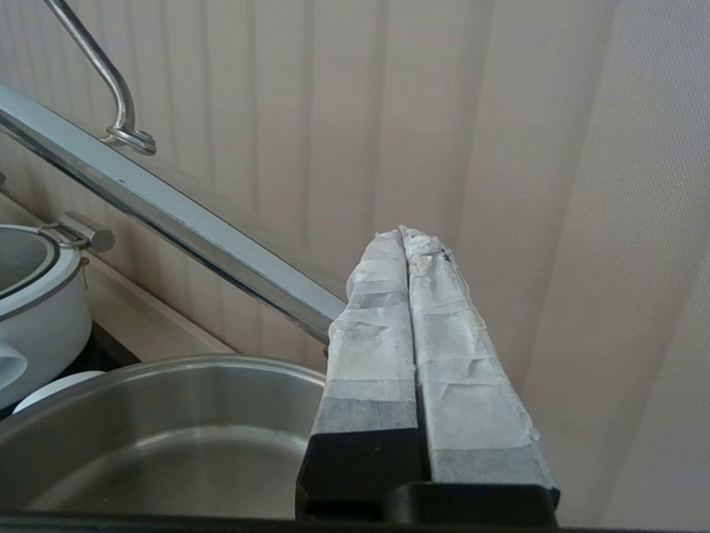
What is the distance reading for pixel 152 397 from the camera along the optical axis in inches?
16.33

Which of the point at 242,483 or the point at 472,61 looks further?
the point at 242,483

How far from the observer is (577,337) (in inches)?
11.74

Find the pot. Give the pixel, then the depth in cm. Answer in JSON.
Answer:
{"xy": [149, 437], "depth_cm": 42.2}

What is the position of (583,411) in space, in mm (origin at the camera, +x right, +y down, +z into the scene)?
(152, 96, 311)

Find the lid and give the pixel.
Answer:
(135, 195)

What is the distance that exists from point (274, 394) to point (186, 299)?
281 millimetres

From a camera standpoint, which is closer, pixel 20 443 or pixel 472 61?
pixel 472 61

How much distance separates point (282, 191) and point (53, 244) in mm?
368

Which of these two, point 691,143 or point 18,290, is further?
point 18,290

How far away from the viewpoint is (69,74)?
67.6 cm

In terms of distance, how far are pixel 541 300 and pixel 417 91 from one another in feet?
0.54

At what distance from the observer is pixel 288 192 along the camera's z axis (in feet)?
1.47

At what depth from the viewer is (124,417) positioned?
1.334 feet

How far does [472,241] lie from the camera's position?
0.33 metres

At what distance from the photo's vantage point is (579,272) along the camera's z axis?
286 mm

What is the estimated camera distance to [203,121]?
0.50 metres

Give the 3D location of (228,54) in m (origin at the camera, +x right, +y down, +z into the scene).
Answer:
(-0.117, -0.197, 0.442)

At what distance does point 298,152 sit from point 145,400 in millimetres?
253
